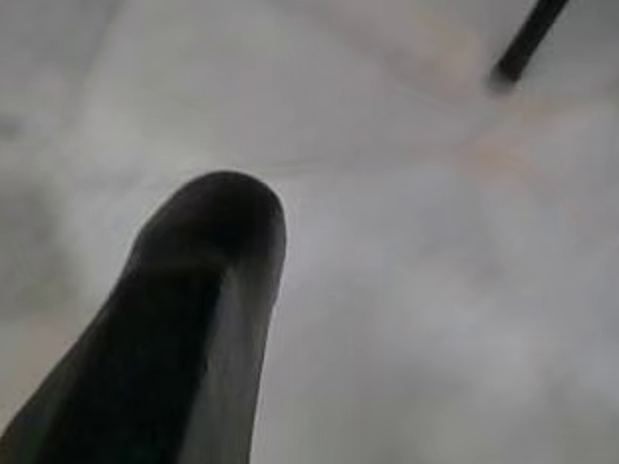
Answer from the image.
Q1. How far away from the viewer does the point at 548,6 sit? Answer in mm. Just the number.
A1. 583

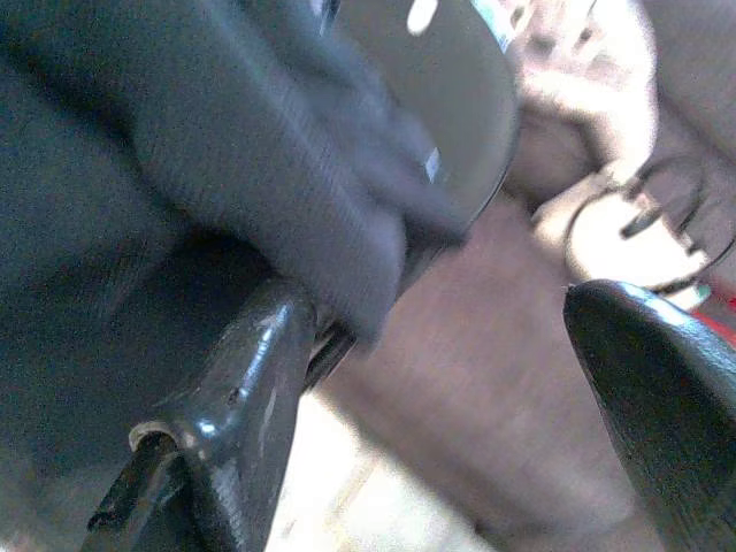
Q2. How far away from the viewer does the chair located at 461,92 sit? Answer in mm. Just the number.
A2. 430

